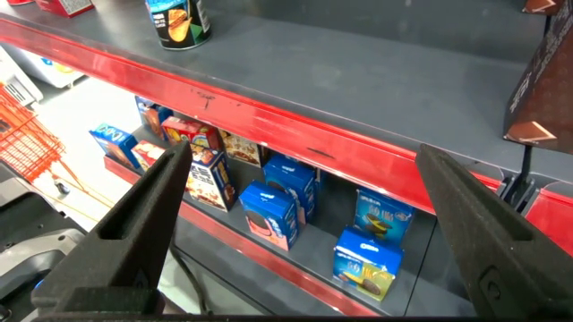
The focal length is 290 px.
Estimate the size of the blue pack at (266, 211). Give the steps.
Real span: about 12.9 cm
Edge pixels: (239, 198), (297, 227)
Span in the image = sqrt((297 - 239)^2 + (227 - 198)^2) = 65 px
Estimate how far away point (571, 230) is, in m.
0.186
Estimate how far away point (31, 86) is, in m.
1.704
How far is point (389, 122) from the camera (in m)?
0.237
